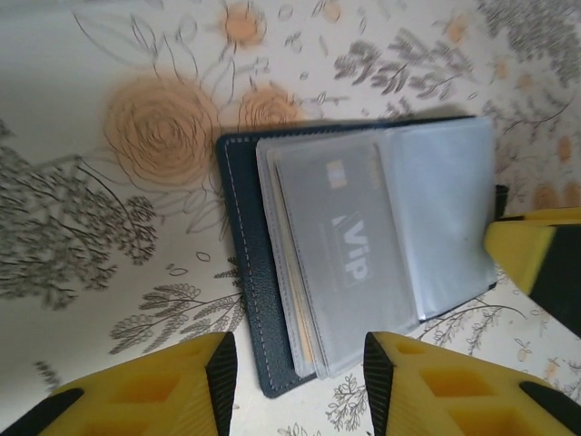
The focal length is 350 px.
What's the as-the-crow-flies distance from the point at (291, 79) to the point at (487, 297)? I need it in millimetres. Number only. 172
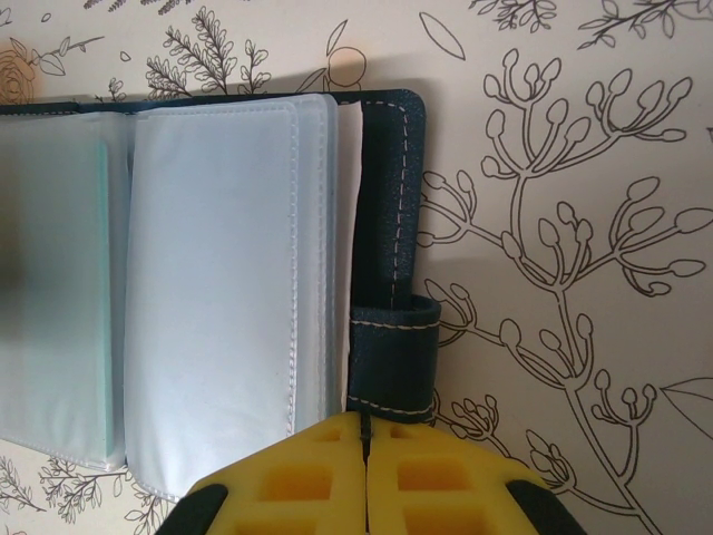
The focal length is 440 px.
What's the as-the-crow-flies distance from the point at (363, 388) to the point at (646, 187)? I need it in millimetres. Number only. 64
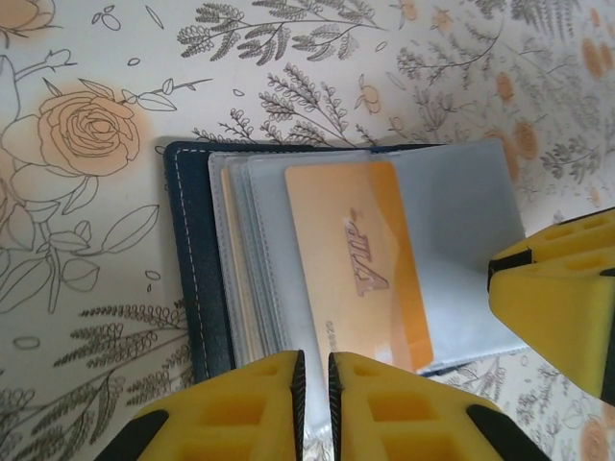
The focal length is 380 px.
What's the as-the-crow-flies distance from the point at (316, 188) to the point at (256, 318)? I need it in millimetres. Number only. 50
